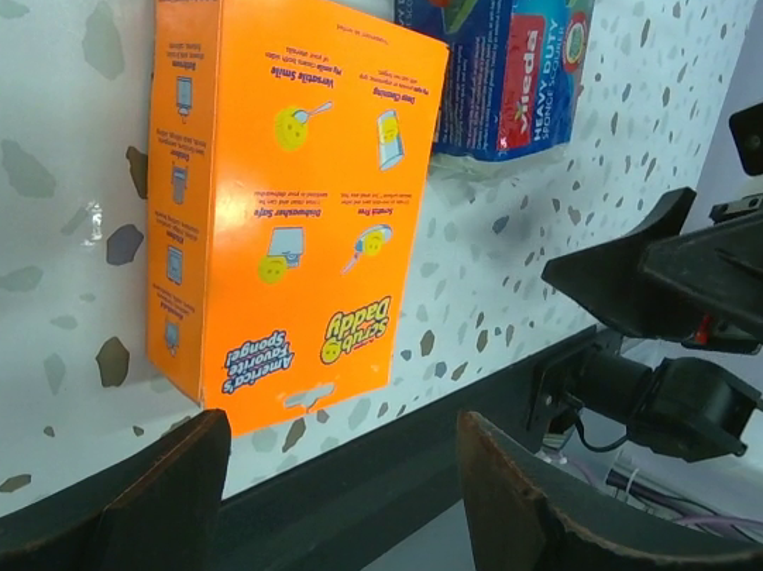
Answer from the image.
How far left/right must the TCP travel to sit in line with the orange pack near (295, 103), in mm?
Left 15 millimetres

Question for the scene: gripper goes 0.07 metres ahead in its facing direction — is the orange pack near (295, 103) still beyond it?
Yep

